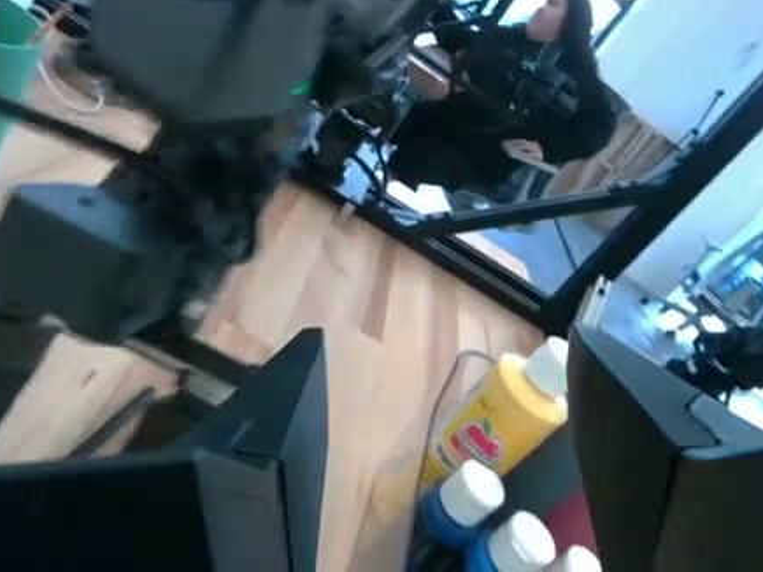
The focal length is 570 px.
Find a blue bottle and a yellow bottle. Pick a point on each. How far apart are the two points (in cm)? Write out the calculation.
Blue bottle: pixel (462, 502), depth ≈ 29.4 cm
Yellow bottle: pixel (513, 413), depth ≈ 31.1 cm
Difference in the image plane ≈ 5.2 cm
Depth difference = 31.1 - 29.4 = 1.7 cm
Distance = √(difference in the image plane² + depth difference²) = √(5.2² + 1.7²) = 5.5 cm
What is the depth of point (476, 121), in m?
2.012
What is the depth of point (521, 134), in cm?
200.8
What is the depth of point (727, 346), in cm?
81.0
